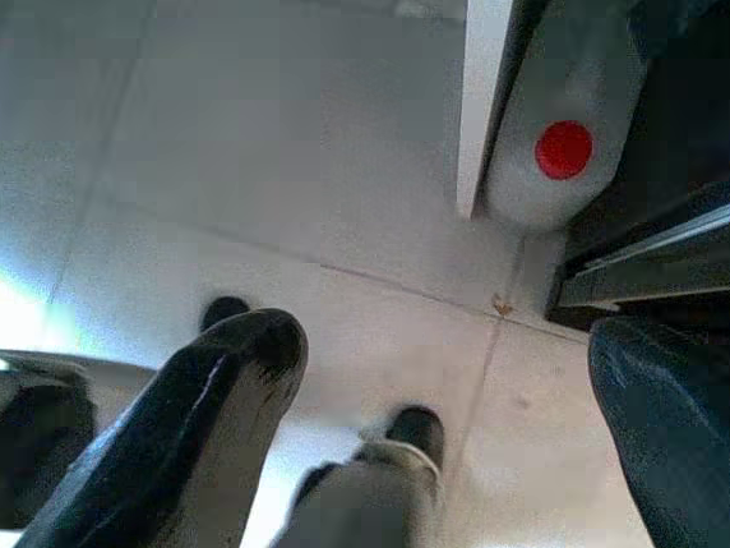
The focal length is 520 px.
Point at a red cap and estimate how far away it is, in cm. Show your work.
Pixel: (563, 148)
Endpoints: (549, 178), (577, 122)
Apparent span = √((577 - 549)² + (178 - 122)²) = 63 px
Real span ≈ 5.5 cm
Distance from the camera = focal length · real span / apparent span = 520 · 5.5 / 63 = 45.4 cm
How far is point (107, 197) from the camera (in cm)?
69.6
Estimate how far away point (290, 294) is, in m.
0.665
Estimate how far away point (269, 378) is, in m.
0.088
